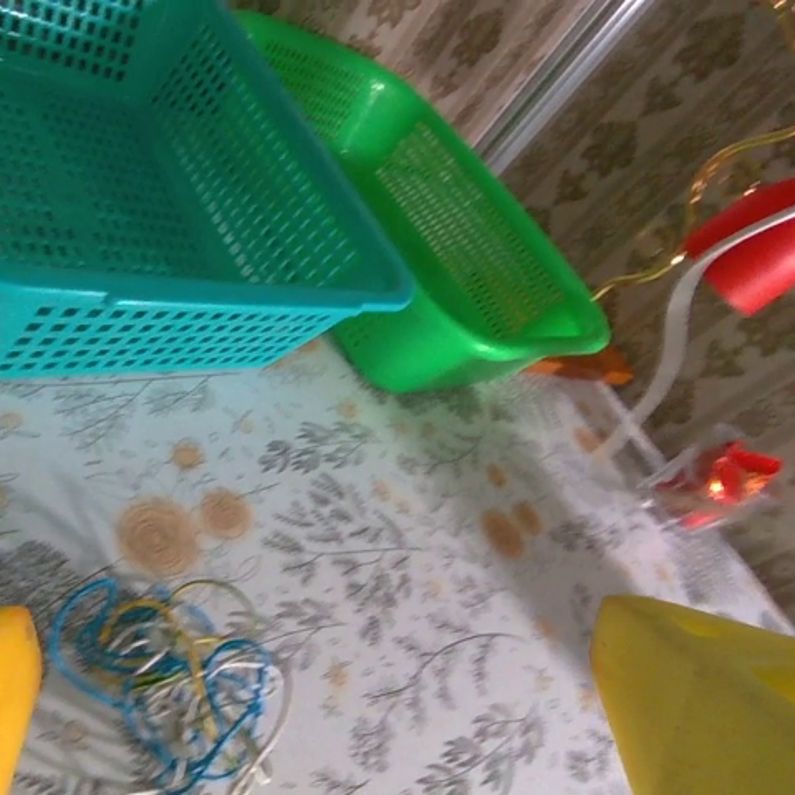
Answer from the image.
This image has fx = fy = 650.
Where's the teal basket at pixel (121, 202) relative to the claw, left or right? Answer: Left
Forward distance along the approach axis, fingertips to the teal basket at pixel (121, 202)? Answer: 0.389m
